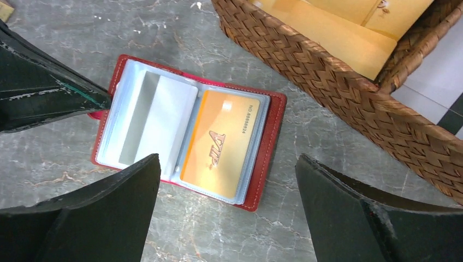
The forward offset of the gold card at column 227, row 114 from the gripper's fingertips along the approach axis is 59 mm.
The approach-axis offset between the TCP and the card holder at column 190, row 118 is 63 mm.
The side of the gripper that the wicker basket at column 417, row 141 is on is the right.
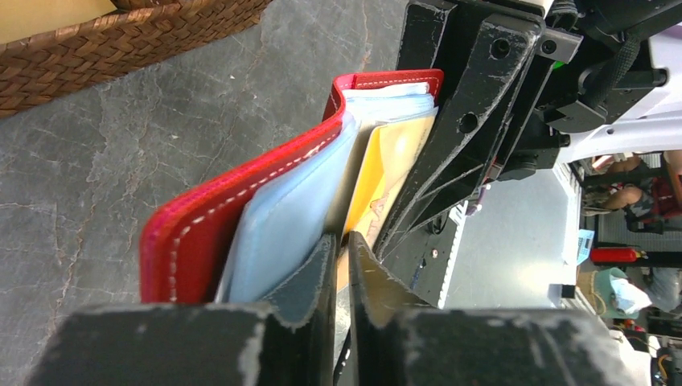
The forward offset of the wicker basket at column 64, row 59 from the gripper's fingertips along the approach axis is 80 mm.
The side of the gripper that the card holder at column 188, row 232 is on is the left.
